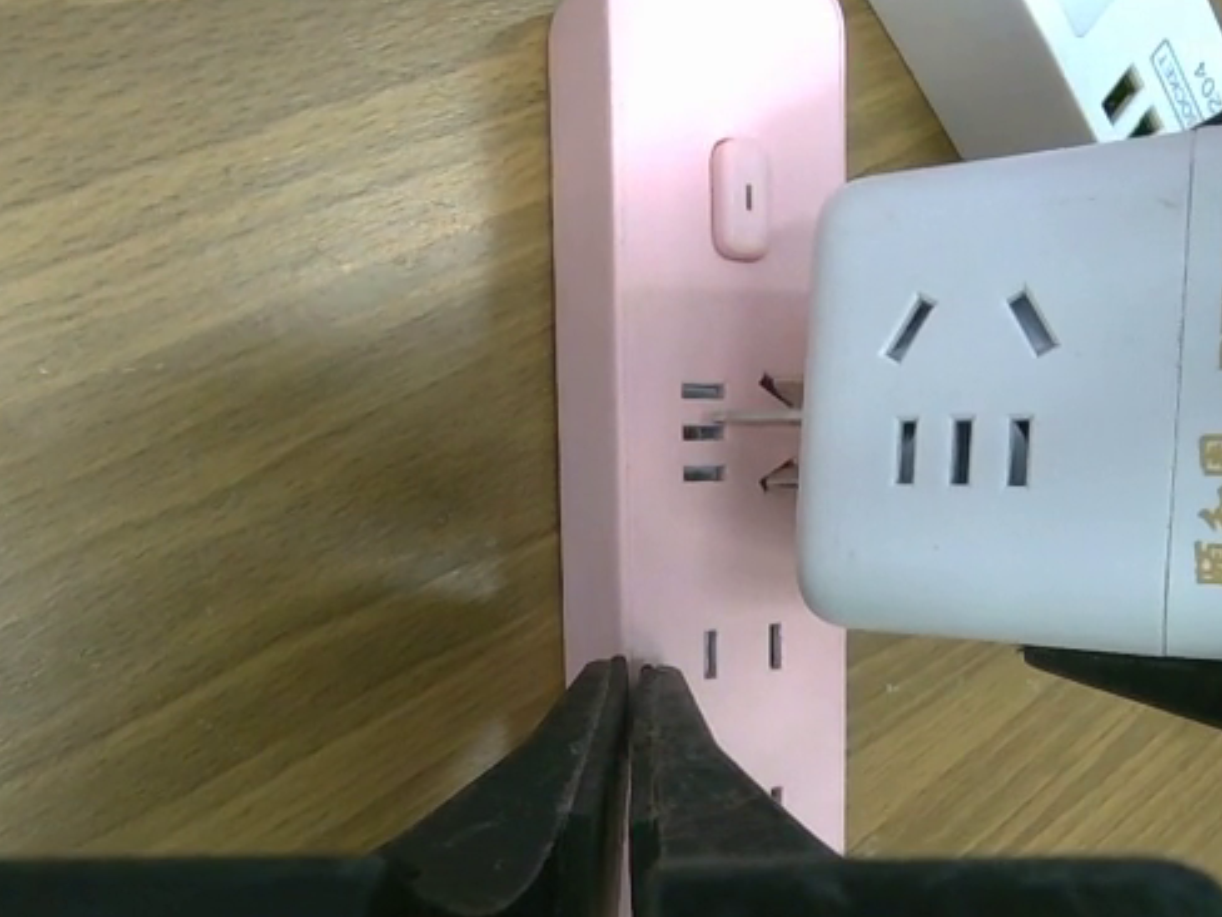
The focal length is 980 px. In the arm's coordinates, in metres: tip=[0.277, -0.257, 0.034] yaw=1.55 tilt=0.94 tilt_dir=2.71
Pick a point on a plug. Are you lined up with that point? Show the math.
Plug: at (1090, 384)
Spot straight below the gripper: (564, 658)
Error right in the image ≈ 0.023 m
Error up in the image ≈ 0.038 m
Image right, in the arm's axes = (cos(yaw), sin(yaw)) = (cos(1.55), sin(1.55)) = (0.021, 1.000)
Image up, in the arm's axes = (-sin(yaw), cos(yaw)) = (-1.000, 0.021)
Move = error right · image right + error up · image up = 0.023 · (0.021, 1.000) + 0.038 · (-1.000, 0.021) = (-0.038, 0.024) m
Target = tip + move = (0.277, -0.257) + (-0.038, 0.024) = (0.239, -0.233) m
Length of the move = √((-0.038)² + 0.024²) = 0.045 m
Lined up (within 0.02 m)? 0.045 ≥ 0.02, so no
